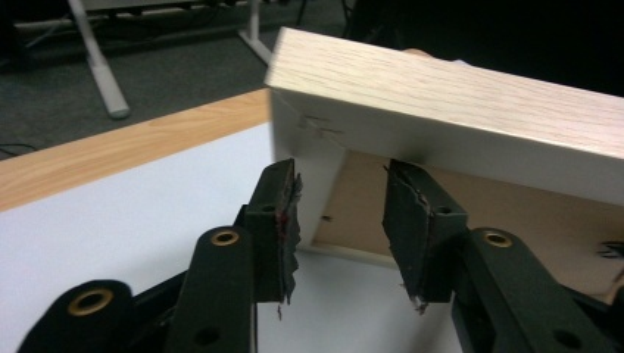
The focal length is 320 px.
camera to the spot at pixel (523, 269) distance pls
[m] 0.059 meters
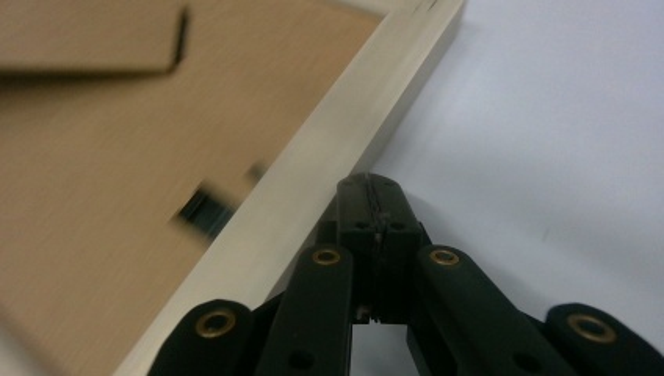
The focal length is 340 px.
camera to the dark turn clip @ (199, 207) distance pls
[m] 0.106 meters
